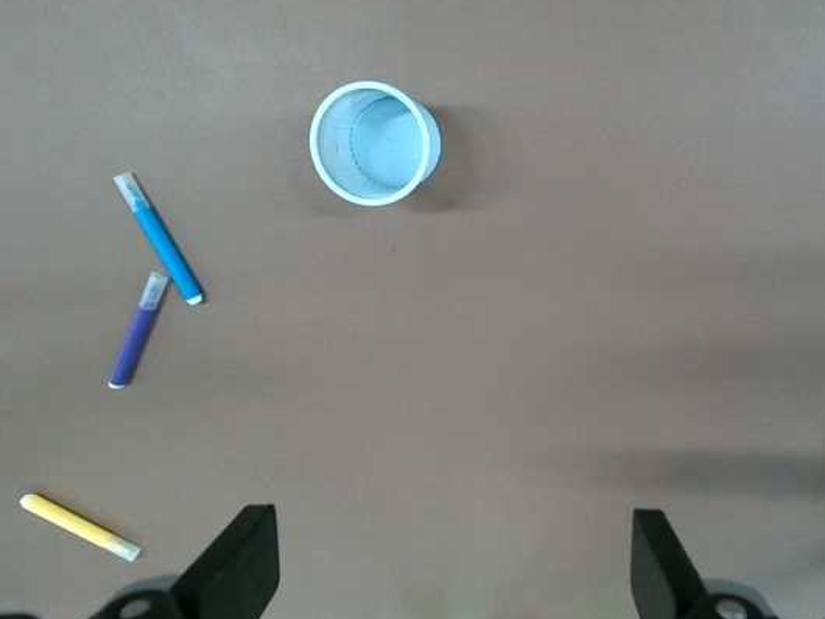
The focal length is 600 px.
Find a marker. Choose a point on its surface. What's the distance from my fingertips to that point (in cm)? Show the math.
Where the fingertips would meet: pixel (462, 523), depth ~ 16.4 cm
Marker: pixel (150, 223), depth ~ 55.4 cm
Ahead = object depth - fingertip depth = 55.4 - 16.4 = 39.0 cm
Right of the fingertips ~ -31.5 cm
Down from the fingertips ~ -13.5 cm
Total distance = sqrt(ahead**2 + right**2 + down**2) = sqrt(39.0**2 + (-31.5)**2 + (-13.5)**2) = 51.9 cm
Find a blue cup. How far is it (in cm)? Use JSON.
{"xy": [375, 139], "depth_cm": 52.9}
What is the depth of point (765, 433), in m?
0.600
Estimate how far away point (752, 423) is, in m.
0.598
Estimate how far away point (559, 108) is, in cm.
52.3
